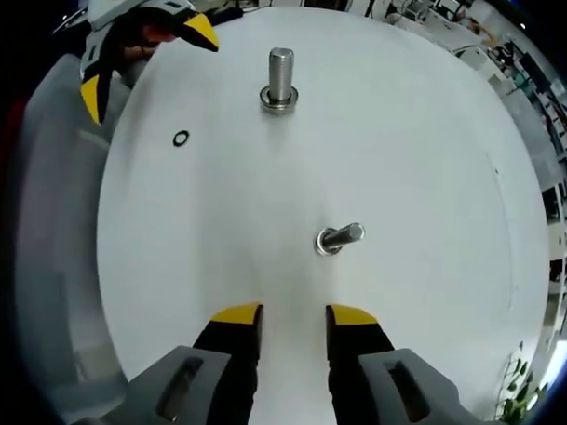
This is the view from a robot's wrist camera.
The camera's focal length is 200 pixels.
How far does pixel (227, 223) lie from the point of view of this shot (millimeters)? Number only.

150

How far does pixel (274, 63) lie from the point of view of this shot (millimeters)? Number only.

122

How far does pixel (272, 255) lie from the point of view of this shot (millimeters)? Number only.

145

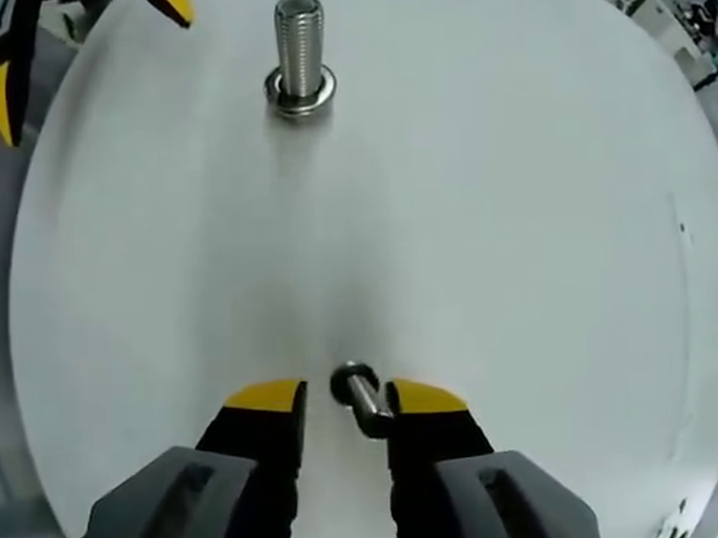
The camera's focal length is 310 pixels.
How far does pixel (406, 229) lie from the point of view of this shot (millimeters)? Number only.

146

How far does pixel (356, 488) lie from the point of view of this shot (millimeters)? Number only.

125

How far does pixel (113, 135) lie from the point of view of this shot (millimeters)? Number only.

133

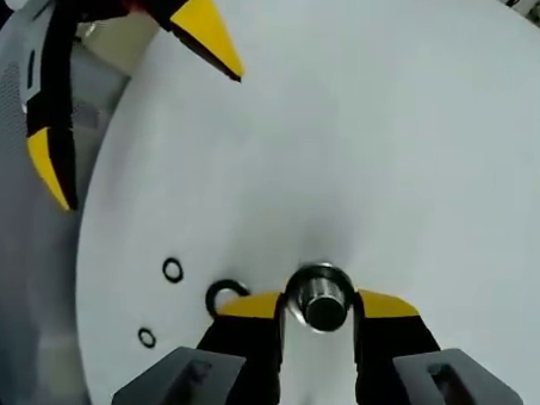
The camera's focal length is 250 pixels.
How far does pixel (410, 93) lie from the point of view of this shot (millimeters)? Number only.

163

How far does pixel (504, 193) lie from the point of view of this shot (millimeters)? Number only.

142

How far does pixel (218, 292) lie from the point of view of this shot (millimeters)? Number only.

168

